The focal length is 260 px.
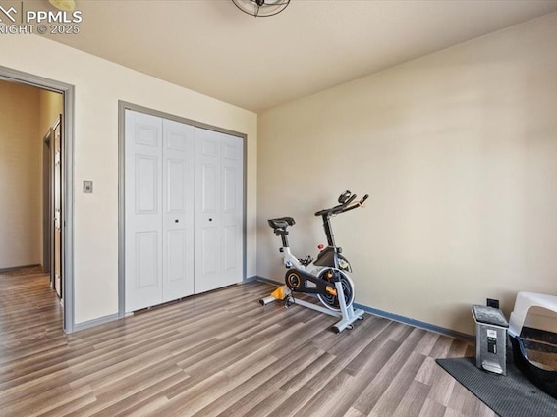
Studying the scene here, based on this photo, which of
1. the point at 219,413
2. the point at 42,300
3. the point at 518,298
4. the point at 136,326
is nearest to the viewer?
the point at 219,413

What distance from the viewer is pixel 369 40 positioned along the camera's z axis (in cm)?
232

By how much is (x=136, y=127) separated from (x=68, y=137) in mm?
646

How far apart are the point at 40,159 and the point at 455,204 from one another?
21.2 ft

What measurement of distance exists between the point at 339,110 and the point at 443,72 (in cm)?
109

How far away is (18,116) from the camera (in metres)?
4.49

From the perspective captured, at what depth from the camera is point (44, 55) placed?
2.25m

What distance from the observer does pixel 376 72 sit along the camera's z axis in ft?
9.46

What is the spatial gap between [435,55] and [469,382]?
2781 millimetres

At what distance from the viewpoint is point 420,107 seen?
261 centimetres

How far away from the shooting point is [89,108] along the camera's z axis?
252 cm

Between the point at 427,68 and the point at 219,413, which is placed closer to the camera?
the point at 219,413

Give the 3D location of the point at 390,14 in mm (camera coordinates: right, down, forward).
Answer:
(858, -1493, 1994)

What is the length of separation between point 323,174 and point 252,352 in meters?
2.21

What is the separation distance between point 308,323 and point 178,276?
5.62ft

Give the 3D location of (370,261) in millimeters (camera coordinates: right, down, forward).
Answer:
(1052, 605, 2961)

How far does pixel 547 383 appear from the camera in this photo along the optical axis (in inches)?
66.0

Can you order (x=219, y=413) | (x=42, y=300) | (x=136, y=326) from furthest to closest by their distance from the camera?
(x=42, y=300) > (x=136, y=326) > (x=219, y=413)

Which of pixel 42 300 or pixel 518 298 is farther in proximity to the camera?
pixel 42 300

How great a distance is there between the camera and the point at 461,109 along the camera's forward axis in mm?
2392

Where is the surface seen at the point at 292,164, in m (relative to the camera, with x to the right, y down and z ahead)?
(0.20, -0.64, 3.75)

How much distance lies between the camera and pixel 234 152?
12.9 ft

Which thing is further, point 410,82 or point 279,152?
point 279,152
